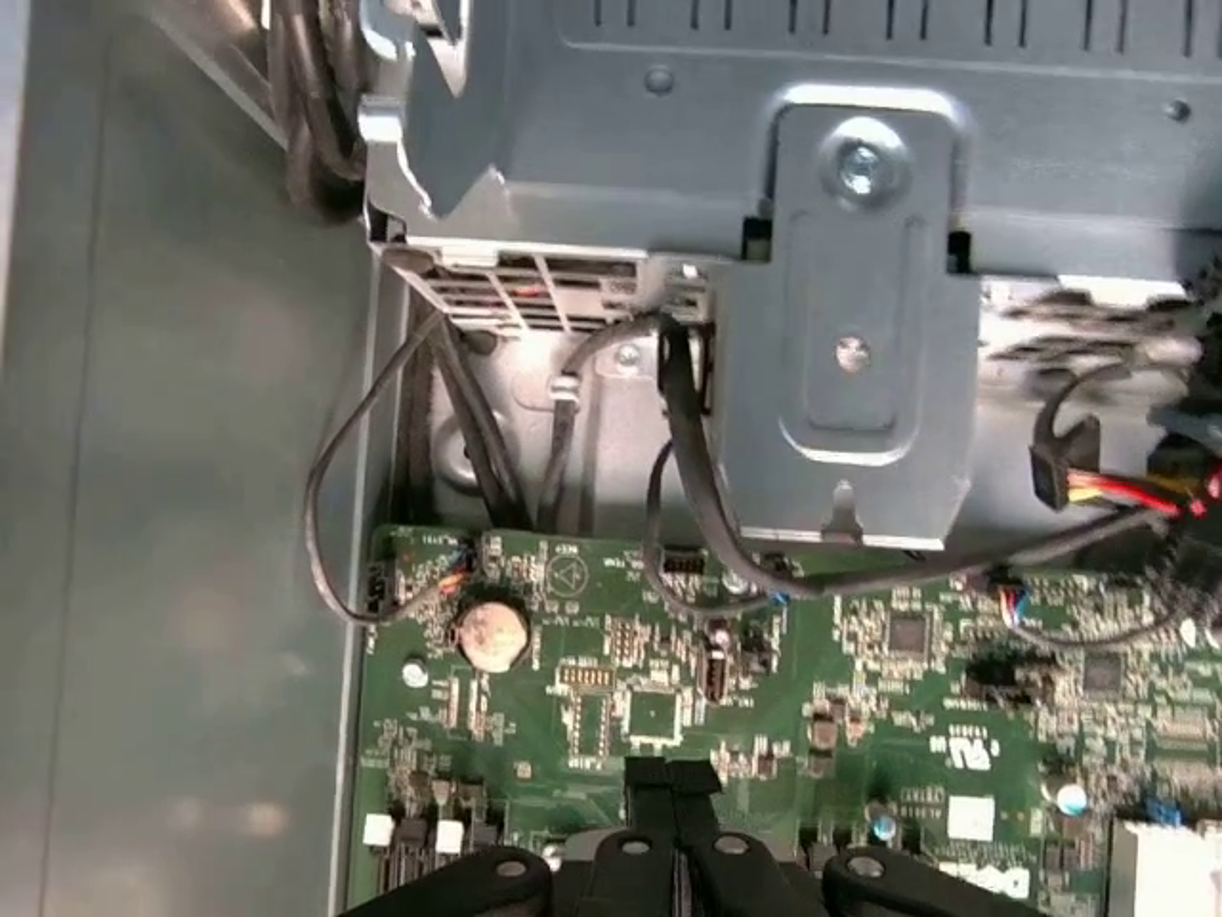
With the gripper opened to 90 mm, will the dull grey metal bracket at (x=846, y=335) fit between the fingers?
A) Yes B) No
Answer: A)
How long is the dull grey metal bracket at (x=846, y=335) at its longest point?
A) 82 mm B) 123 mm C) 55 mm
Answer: A)
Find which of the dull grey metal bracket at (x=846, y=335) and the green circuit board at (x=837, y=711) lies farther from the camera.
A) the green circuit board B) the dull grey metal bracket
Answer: A)
